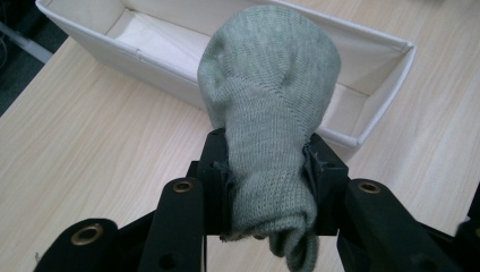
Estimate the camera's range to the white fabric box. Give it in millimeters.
358 mm
